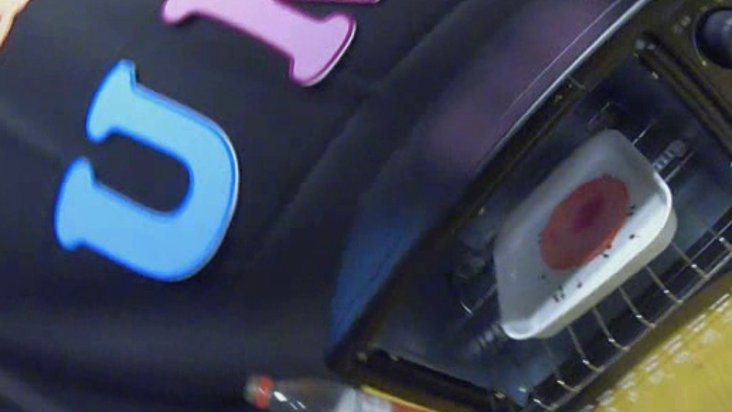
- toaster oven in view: Y
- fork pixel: Not in view
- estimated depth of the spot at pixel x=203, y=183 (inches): 26.0
